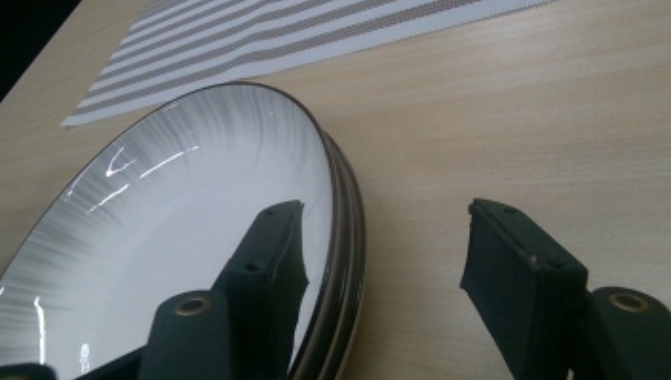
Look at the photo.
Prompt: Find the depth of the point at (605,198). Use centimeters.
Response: 13 cm.

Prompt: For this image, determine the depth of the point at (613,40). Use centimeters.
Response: 16 cm.

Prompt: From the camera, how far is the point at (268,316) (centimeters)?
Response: 7 cm.

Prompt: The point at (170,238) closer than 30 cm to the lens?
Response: Yes.

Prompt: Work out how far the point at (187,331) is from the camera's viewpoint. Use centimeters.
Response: 6 cm.

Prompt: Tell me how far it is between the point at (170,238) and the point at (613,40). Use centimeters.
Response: 21 cm.

